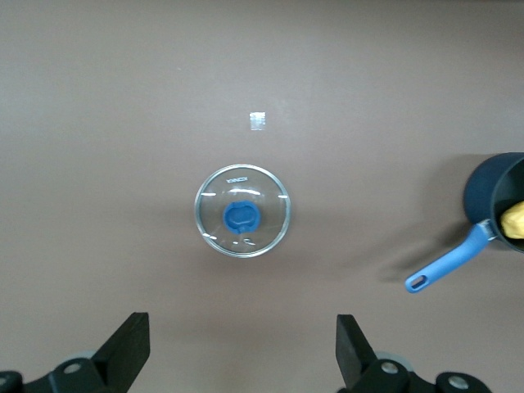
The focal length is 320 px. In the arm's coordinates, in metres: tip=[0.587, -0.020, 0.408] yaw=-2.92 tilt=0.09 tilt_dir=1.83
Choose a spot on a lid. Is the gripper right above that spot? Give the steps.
Lid: pixel (242, 204)
Where the gripper would land: (257, 193)
Offset right in the image ≈ -0.024 m
Offset up in the image ≈ -0.010 m
Image right, in the arm's axes = (cos(yaw), sin(yaw)) = (cos(-2.92), sin(-2.92)) = (-0.976, -0.220)
Image up, in the arm's axes = (-sin(yaw), cos(yaw)) = (0.220, -0.976)
Move = offset right · image right + offset up · image up = -0.024 · (-0.976, -0.220) + (-0.010) · (0.220, -0.976) = (0.021, 0.015) m
Goal = tip + move = (0.587, -0.020) + (0.021, 0.015) = (0.608, -0.005) m
Length of the move = √(0.021² + 0.015²) = 0.026 m
Lined up (within 0.02 m)? 0.026 ≥ 0.02, so no
